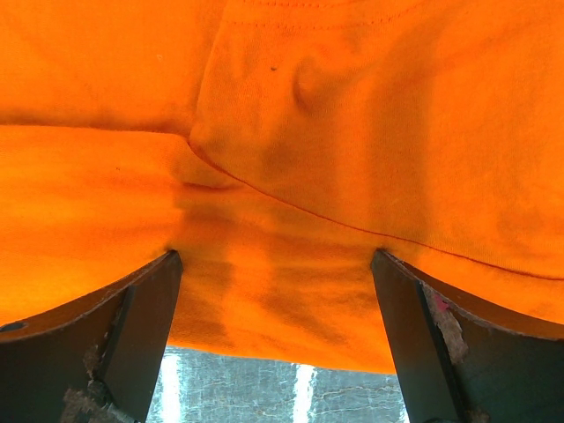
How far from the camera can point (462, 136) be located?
13.8 cm

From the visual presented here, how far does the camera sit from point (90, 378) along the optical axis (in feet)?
0.261

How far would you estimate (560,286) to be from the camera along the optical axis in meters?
0.151

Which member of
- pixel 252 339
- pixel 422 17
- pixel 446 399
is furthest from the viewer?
pixel 252 339

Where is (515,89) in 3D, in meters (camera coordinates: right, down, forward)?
(0.091, -0.048, 0.132)

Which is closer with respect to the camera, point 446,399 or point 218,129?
point 446,399

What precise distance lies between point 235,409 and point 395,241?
12.0 cm

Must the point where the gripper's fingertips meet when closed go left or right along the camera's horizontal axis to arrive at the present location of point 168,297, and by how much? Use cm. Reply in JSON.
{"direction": "left", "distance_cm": 4.2}

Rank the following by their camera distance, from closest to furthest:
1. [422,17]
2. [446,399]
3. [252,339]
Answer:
[446,399], [422,17], [252,339]

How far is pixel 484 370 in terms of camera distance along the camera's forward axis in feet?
0.229

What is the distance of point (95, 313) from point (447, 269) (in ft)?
0.449

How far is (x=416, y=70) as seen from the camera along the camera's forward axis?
0.132m

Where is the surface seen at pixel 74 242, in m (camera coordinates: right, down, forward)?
(-0.088, 0.013, 0.145)

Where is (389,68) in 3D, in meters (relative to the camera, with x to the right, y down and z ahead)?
(0.042, -0.055, 0.132)

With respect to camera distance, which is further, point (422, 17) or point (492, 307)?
point (422, 17)

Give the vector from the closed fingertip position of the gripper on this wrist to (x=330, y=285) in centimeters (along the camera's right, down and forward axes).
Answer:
(2.4, 1.2, 0.6)

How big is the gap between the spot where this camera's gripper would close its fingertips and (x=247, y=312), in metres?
0.029

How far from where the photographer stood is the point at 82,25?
12.4 centimetres

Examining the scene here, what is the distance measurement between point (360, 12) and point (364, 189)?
66 mm

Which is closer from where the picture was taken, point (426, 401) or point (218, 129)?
point (426, 401)

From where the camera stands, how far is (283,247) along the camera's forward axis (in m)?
0.148

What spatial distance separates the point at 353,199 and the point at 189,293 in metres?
0.084

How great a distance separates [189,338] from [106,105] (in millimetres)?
106

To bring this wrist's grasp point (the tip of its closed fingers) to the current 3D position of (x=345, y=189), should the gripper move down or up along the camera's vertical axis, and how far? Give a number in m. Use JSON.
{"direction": "up", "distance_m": 0.030}

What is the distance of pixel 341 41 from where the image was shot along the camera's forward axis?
0.422 feet

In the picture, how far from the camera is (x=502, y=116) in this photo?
0.443ft
